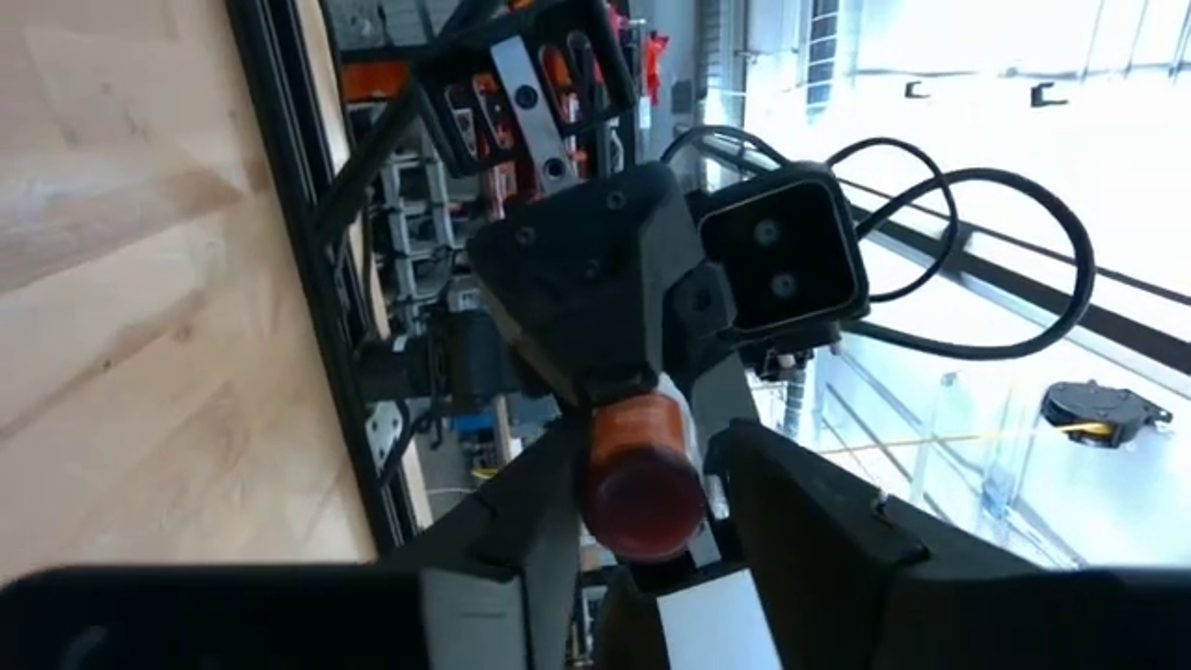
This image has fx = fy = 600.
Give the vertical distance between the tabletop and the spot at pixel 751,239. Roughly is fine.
about 11 inches

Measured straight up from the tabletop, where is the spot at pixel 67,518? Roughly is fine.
about 0 inches

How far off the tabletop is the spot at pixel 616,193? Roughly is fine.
about 9 inches

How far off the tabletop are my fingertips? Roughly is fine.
about 9 inches

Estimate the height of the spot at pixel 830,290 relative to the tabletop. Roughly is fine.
about 11 inches

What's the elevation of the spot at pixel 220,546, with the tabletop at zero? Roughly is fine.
about 0 inches

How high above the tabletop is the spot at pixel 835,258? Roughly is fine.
about 12 inches

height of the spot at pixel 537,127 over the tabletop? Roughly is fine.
about 8 inches

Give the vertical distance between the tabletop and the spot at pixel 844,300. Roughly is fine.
about 12 inches

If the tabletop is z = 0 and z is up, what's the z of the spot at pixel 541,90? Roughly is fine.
about 8 inches

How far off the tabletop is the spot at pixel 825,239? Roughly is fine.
about 11 inches

